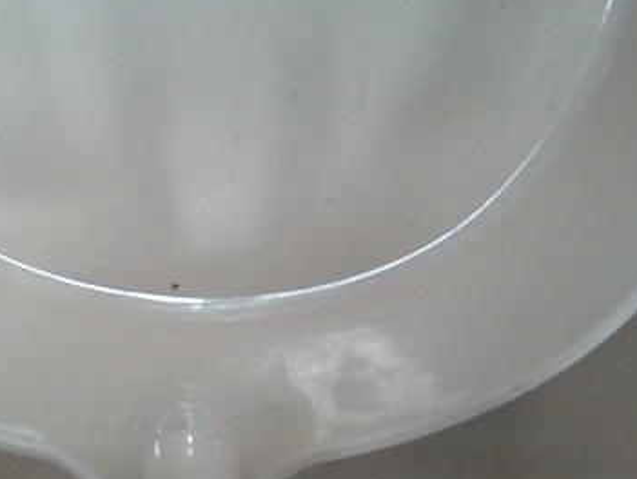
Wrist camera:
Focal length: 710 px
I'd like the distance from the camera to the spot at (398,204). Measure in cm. 17.9 centimetres
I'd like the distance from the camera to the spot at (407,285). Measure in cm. 17.4 centimetres
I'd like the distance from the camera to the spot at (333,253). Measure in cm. 17.9 centimetres
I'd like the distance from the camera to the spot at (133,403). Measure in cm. 14.8 centimetres
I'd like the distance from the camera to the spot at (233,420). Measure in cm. 14.8 centimetres
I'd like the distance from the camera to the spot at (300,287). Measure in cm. 17.9 centimetres
